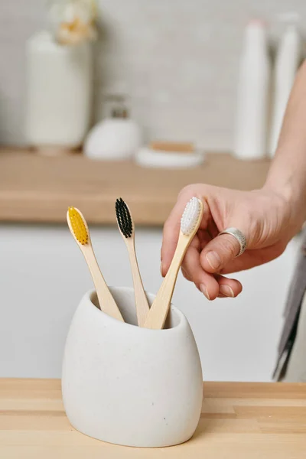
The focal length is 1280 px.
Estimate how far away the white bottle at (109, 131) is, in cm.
205.6
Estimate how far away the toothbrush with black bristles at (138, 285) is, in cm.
117.6
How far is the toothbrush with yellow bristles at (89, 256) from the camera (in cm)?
116.1
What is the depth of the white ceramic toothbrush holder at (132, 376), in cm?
107.0
